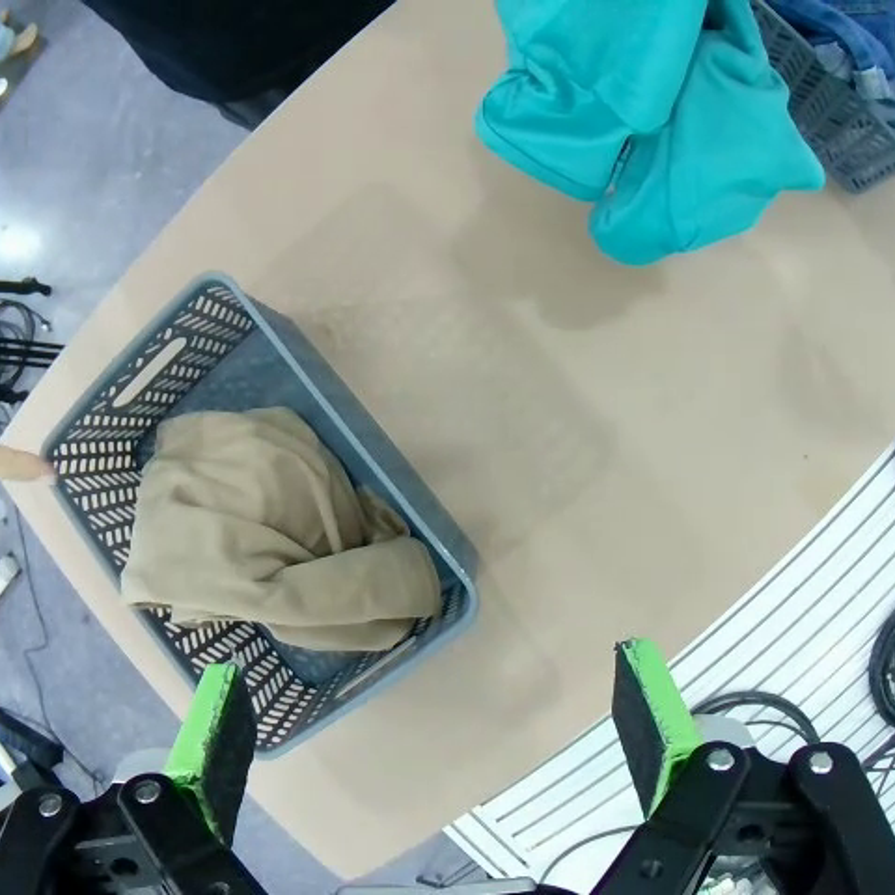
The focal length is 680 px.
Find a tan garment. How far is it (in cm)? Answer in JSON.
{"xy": [256, 530], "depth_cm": 43.7}
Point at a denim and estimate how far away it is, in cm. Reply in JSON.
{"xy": [856, 32], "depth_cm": 31.1}
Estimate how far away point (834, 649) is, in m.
0.625
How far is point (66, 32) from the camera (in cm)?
159.1
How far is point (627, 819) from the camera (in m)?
0.674
